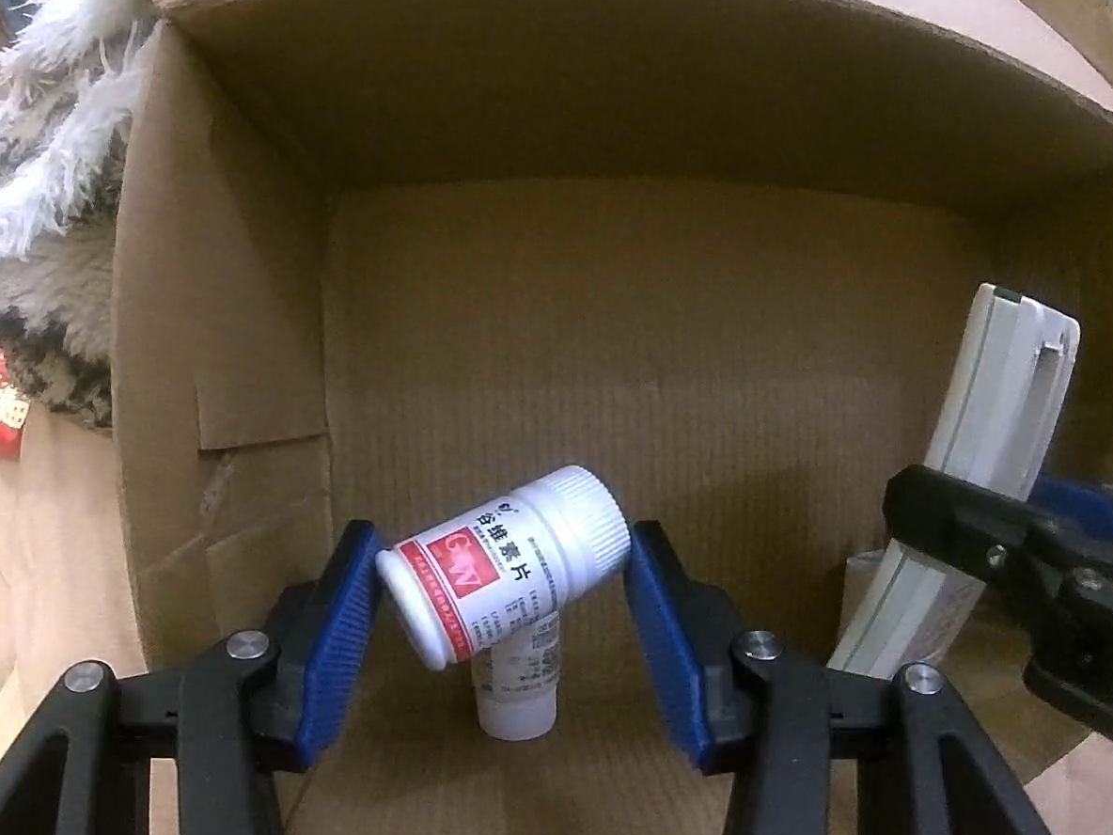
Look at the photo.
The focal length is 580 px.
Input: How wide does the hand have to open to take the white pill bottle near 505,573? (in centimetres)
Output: 2.5 centimetres
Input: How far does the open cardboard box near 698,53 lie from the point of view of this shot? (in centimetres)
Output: 10.1 centimetres
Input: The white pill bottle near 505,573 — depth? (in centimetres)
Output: 10.1 centimetres
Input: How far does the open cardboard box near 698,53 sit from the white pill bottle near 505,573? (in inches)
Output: 4.3 inches
